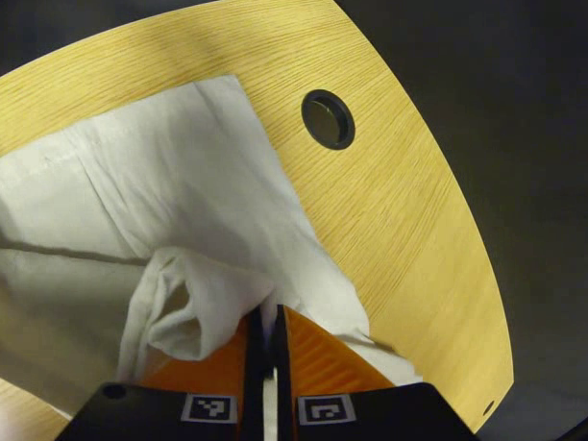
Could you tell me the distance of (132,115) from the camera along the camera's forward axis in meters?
0.161

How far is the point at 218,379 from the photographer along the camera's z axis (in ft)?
0.282

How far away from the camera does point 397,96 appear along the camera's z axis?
1.048 feet

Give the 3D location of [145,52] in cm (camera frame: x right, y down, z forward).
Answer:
(-10.8, -13.6, 17.3)

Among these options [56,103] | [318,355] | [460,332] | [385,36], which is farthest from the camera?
[460,332]

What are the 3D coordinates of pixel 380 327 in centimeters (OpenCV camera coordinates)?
(8.2, 11.5, 26.6)

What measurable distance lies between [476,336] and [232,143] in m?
0.478

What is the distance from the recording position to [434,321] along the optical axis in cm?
32.2

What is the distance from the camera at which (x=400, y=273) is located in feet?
0.945

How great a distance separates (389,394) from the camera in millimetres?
72

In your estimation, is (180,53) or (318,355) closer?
(318,355)

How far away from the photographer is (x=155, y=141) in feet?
0.548

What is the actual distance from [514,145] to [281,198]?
26.3 centimetres

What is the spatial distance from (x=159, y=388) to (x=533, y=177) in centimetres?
37.6

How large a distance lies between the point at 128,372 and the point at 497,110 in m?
0.387

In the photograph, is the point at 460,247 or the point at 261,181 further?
the point at 460,247

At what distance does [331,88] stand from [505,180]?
0.239m

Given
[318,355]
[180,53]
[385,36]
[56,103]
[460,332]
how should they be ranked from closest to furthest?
[318,355], [56,103], [180,53], [385,36], [460,332]

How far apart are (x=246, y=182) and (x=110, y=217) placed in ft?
0.296

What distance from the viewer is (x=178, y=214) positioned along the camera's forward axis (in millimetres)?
169

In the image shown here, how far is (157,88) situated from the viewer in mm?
177

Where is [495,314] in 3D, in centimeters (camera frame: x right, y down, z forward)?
(35.8, 20.3, 44.0)

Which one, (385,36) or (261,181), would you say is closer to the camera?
(261,181)
